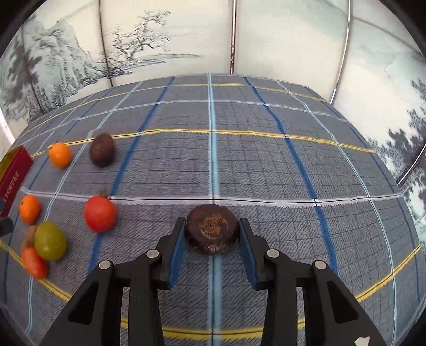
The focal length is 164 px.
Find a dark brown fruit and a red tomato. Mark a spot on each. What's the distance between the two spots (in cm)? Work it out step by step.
Dark brown fruit: pixel (212, 231), depth ≈ 10.4 cm
Red tomato: pixel (100, 217), depth ≈ 10.7 cm
Difference across the image ≈ 9.0 cm
Depth difference = 10.7 - 10.4 = 0.3 cm
Total distance = sqrt(difference across the image^2 + depth difference^2) = sqrt(9.0^2 + 0.3^2) = 9.0 cm
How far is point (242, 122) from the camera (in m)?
0.231
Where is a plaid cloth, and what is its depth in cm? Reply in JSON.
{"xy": [267, 165], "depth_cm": 17.3}
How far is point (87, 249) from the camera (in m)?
0.107
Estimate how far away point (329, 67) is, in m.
0.429
